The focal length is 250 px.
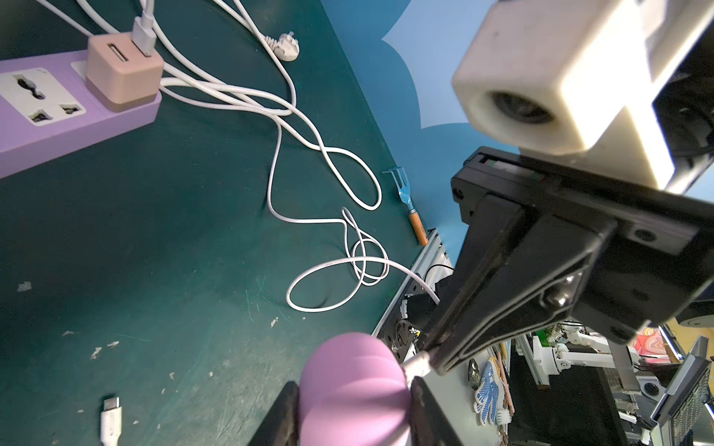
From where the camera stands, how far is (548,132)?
0.068 metres

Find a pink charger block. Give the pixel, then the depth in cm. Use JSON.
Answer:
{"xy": [121, 73], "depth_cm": 18.0}

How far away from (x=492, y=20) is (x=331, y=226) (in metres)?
0.336

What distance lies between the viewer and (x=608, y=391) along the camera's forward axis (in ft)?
3.377

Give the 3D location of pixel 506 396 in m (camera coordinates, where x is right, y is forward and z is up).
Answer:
(0.470, 0.760, -0.437)

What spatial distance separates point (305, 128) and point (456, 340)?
38.2cm

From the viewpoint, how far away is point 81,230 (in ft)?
0.632

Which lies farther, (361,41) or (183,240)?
(361,41)

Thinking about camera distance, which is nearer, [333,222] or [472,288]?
[472,288]

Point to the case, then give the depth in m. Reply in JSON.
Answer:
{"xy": [355, 385], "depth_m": 0.077}

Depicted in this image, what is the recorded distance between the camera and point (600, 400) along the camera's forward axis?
105.4cm

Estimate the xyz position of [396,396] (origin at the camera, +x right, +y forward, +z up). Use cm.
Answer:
(1.5, 8.2, -4.7)

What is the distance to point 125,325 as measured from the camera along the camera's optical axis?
0.197 meters

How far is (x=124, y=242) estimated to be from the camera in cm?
21.0

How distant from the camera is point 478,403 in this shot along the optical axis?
60.3 cm

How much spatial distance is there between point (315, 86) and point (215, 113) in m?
0.227

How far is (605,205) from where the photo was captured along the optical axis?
10.8cm

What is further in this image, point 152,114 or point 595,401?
point 595,401

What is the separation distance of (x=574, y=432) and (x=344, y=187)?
154.6cm
